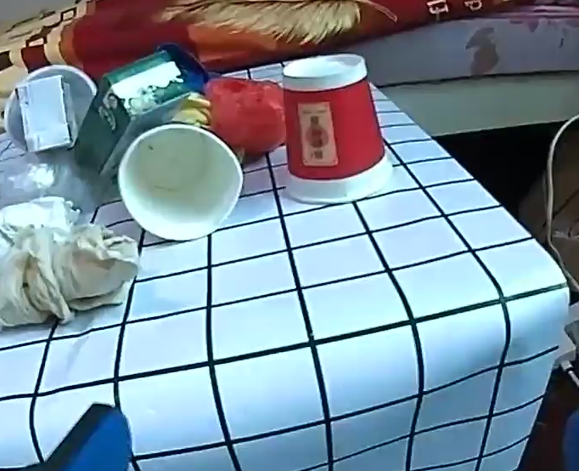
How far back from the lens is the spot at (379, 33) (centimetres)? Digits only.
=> 71.6
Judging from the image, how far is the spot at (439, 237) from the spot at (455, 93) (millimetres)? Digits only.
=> 605
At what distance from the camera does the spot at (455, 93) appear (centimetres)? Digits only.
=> 80.0
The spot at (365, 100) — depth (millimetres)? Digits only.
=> 307
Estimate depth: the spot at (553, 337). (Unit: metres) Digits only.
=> 0.237
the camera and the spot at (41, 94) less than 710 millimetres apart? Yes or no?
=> yes
